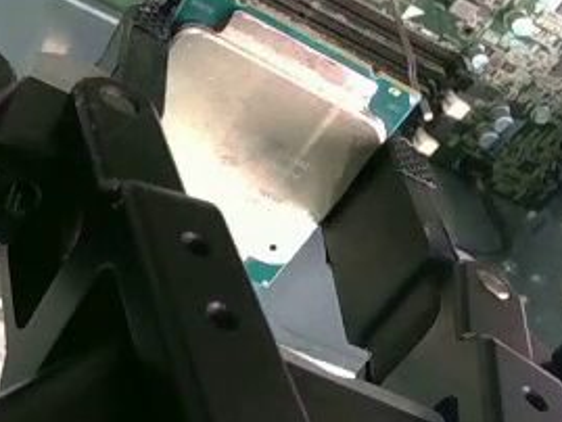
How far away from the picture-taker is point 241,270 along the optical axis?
9.0 centimetres

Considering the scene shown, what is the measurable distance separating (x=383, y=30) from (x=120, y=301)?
0.25m

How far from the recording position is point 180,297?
0.08 meters

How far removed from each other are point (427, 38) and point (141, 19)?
0.20 metres

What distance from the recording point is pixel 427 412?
0.329ft

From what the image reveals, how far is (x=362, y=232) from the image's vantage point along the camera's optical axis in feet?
0.49

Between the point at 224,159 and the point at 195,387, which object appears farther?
the point at 224,159

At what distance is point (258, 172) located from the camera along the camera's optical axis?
0.505ft

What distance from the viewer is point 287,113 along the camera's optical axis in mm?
149

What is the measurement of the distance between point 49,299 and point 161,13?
0.208 ft

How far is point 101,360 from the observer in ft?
0.26

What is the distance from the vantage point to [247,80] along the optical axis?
0.14 m

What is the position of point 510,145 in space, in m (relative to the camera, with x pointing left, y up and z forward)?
(-0.096, 0.028, 0.357)

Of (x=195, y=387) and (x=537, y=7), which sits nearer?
(x=195, y=387)

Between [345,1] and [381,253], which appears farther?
[345,1]

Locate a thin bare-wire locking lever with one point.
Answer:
(404, 19)

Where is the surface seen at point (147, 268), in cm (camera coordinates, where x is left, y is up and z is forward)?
(1.3, -0.6, 8.3)

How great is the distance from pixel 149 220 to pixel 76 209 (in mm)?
18
